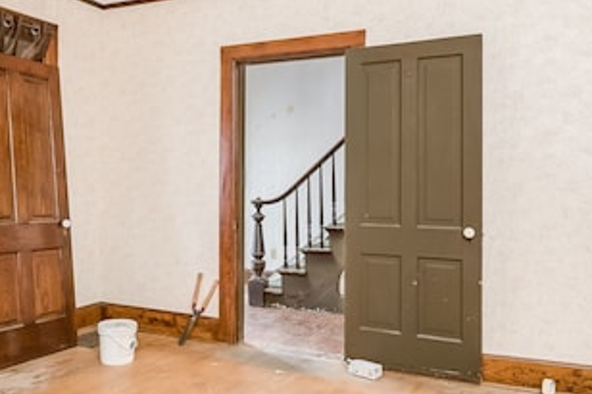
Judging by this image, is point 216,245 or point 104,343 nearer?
point 104,343

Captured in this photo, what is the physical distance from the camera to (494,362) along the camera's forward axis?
12.3 ft

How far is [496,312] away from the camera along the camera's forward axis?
3.78m

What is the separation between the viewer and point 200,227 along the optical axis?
458 cm

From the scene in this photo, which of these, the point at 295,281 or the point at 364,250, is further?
the point at 295,281

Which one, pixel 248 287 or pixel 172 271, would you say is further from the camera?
pixel 248 287

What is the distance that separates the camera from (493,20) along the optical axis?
377 centimetres

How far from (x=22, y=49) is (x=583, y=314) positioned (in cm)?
409

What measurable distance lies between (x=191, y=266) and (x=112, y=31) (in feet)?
7.03

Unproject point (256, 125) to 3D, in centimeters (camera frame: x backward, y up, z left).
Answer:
(-758, 94, 54)

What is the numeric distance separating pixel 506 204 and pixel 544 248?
338 millimetres

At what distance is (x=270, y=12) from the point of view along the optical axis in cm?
435

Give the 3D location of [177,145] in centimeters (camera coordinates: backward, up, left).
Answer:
(-466, 43, 98)

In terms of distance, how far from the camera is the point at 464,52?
3.68 meters

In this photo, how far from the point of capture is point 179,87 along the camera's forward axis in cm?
464

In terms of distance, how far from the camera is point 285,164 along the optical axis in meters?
7.42

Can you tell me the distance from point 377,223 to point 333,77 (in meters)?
3.79

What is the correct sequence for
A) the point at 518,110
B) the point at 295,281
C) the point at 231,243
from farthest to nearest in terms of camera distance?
1. the point at 295,281
2. the point at 231,243
3. the point at 518,110

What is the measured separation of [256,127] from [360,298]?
406 centimetres

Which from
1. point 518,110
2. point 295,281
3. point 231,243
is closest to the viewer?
point 518,110

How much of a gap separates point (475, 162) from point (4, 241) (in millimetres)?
3095

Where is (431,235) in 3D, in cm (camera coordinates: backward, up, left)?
(-380, -24, -84)

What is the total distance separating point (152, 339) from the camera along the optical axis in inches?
179
